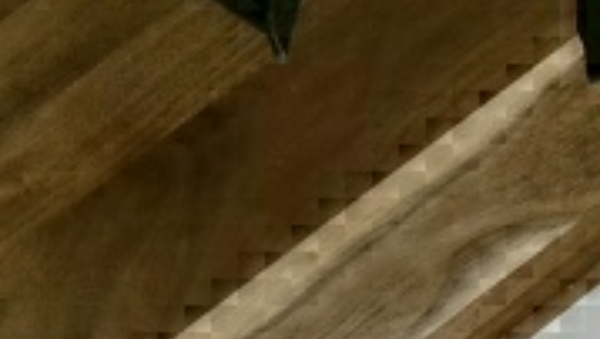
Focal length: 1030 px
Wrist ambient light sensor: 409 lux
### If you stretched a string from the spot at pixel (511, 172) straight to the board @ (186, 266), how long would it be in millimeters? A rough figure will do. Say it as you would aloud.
One hundred forty-six millimetres.

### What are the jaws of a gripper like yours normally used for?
Grasping and holding objects

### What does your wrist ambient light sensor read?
My wrist ambient light sensor reads 409 lux.

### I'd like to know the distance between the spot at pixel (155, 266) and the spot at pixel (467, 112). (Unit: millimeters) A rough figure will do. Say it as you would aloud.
One hundred fifty-one millimetres.

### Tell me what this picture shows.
It shows a blurry close-up of a wood-grained surface with diagonal brown and tan bands, and dark shapes at the top and upper right edges.

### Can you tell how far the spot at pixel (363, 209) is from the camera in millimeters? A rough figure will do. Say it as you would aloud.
Four hundred forty-eight millimetres.

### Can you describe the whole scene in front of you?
A wood-grained surface fills most of the view, with diagonal bands in dark brown and lighter tan. Dark pointed shapes, probably parts of the gripper, poke in at the top edge and the upper right. A pale grey or white patch shows in the bottom right corner.

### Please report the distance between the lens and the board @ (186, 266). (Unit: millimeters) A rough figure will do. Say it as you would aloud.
Four hundred thirty-nine millimetres.

